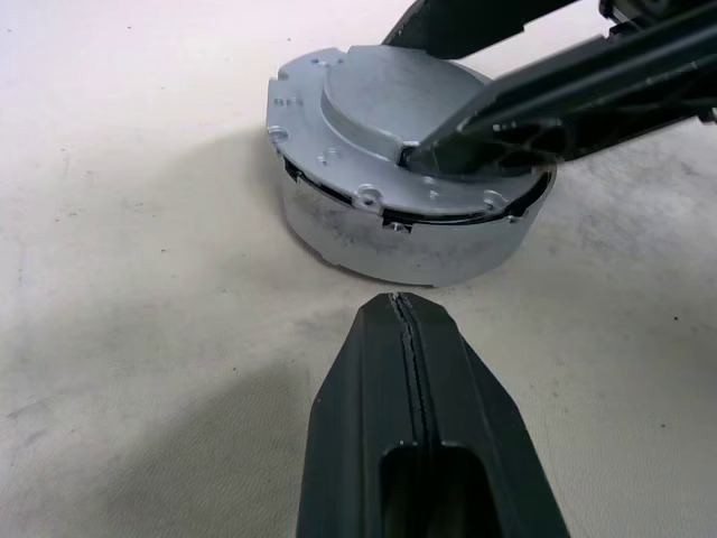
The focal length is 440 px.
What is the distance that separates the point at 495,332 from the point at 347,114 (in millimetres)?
76

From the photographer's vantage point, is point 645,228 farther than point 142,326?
Yes

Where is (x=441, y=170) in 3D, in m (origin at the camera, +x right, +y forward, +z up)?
(0.022, 0.116, 0.026)

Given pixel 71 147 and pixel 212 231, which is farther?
pixel 71 147

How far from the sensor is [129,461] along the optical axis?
3.89 inches

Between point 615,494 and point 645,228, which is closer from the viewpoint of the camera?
point 615,494

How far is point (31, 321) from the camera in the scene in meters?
0.119

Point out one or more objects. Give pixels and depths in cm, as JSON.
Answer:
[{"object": "motor housing", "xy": [391, 231], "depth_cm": 11.9}]

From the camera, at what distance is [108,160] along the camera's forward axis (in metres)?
0.165

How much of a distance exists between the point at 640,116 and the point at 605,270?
0.075 meters

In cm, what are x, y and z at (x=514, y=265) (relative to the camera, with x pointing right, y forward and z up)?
(5.4, 15.1, 0.2)

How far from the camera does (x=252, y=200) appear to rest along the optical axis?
0.159m

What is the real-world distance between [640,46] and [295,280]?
10.3cm

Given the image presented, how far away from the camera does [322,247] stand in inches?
5.38

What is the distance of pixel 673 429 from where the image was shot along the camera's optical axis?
0.382 ft

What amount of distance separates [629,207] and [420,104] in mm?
108

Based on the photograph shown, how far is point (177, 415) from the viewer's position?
0.107 m

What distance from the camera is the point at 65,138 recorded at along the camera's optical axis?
0.172 m
